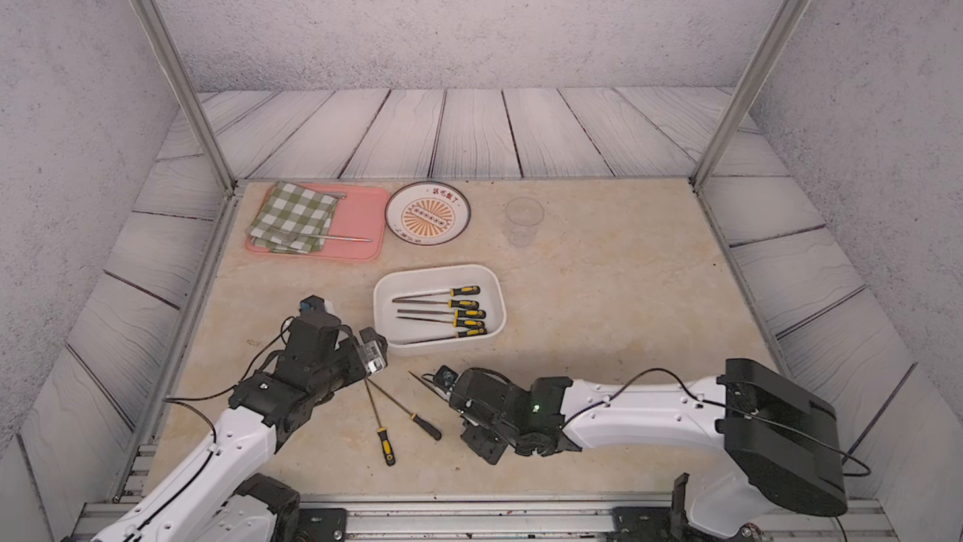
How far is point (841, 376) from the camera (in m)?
0.846
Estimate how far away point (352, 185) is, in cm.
124.4
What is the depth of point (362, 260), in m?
1.080
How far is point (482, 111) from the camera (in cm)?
112.2
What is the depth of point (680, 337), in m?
0.966
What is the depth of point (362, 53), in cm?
101.8
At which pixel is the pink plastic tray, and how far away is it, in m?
(360, 223), 1.142 m
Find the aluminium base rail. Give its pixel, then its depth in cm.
(395, 535), 75.9 cm
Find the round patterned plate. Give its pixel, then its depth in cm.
(423, 213), 116.7 cm
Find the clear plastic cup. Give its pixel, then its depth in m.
(523, 215), 1.107 m
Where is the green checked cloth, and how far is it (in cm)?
(293, 218), 114.7 cm
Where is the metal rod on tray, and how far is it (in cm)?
(327, 236), 112.0 cm
